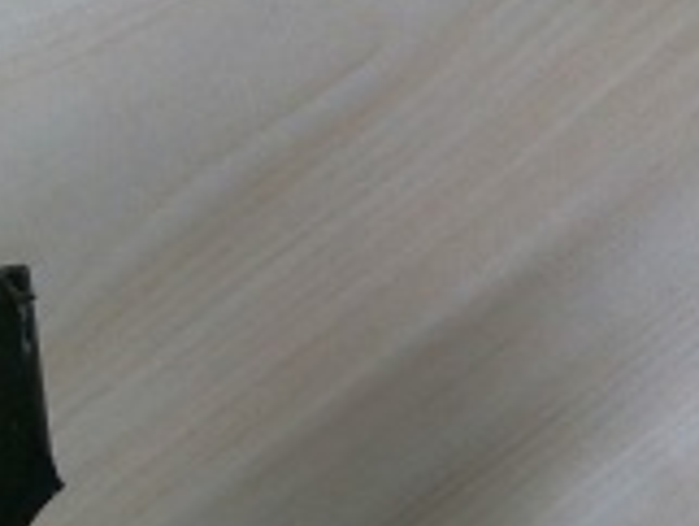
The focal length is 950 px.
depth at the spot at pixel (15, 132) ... 171 mm
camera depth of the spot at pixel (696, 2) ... 170 mm
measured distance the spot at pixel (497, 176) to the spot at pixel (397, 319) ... 31 mm
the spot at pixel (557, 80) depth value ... 170 mm
